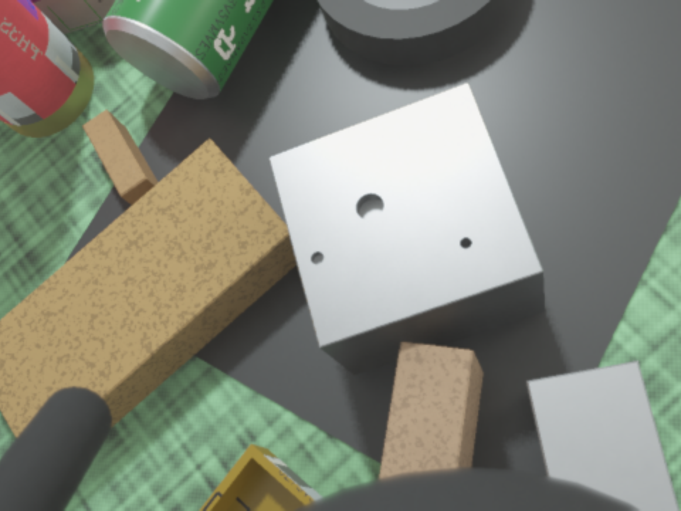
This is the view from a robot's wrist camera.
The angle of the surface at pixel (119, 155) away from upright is 90 degrees.
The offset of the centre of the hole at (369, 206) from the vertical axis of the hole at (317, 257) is 0.03 metres.
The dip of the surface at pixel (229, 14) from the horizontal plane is 69 degrees.
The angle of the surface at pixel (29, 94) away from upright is 0 degrees.
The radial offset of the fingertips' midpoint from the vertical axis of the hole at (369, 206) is 0.11 metres.
